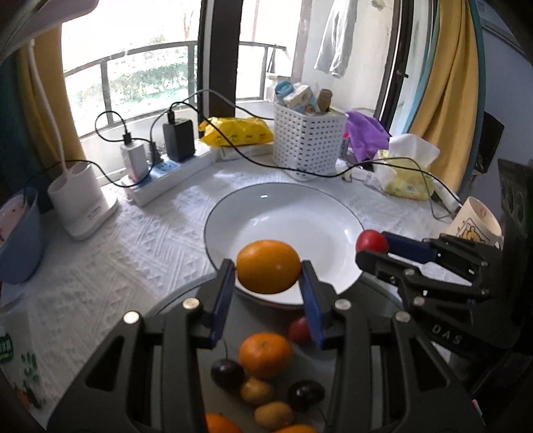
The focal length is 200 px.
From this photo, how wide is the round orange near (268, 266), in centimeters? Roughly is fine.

My estimate is 3 centimeters.

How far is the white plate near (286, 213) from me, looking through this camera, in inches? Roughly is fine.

The depth is 11 inches.

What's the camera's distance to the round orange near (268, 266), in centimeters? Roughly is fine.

Depth: 10 centimeters.

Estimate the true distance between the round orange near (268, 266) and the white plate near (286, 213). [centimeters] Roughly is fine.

Roughly 17 centimeters in a straight line.

